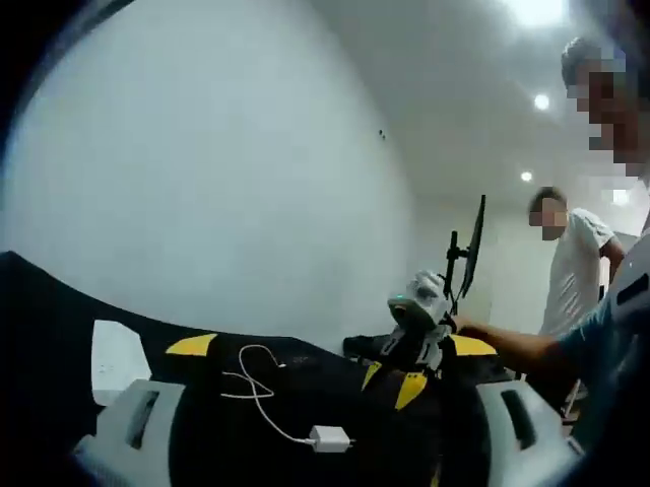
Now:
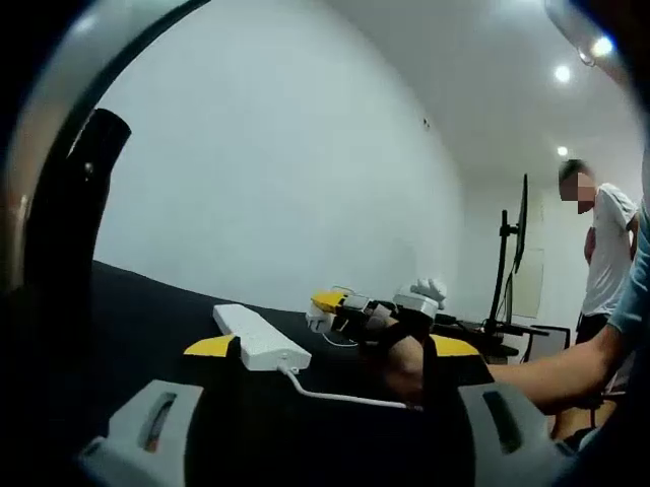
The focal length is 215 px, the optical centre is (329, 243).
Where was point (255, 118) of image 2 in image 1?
[176, 108]
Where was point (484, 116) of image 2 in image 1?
[447, 133]
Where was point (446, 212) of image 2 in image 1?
[391, 229]
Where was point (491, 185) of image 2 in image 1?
[444, 204]
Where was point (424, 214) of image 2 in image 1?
[364, 230]
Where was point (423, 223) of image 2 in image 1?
[362, 239]
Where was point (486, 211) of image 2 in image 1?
[437, 230]
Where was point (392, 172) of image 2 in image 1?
[331, 182]
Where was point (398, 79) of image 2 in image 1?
[359, 85]
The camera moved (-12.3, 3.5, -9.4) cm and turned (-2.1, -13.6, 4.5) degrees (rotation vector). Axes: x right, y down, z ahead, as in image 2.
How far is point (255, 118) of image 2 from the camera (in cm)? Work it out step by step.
Same point in image 1: (176, 108)
Lens distortion: too large to triangulate
Depth ≈ 58.1 cm
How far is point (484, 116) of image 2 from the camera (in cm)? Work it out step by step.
Same point in image 1: (447, 133)
Lens distortion: too large to triangulate
Depth ≈ 132.9 cm
